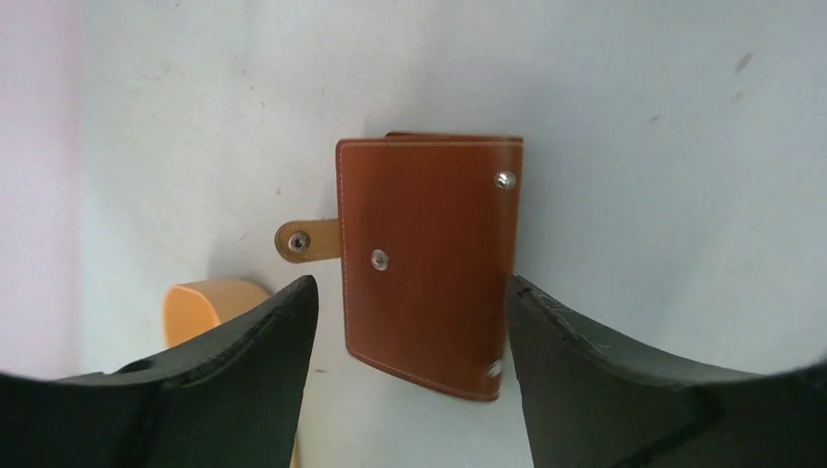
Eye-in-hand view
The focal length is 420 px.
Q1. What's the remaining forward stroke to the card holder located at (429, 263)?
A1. 15 mm

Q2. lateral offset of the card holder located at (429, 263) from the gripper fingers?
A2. right: 7 mm

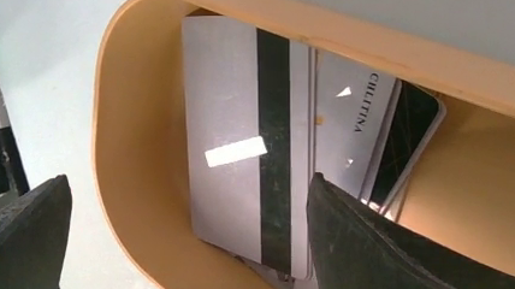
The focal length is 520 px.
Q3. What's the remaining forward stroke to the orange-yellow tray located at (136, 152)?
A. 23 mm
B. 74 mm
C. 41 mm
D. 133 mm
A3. C

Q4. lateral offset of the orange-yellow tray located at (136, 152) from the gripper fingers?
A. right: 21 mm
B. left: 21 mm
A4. B

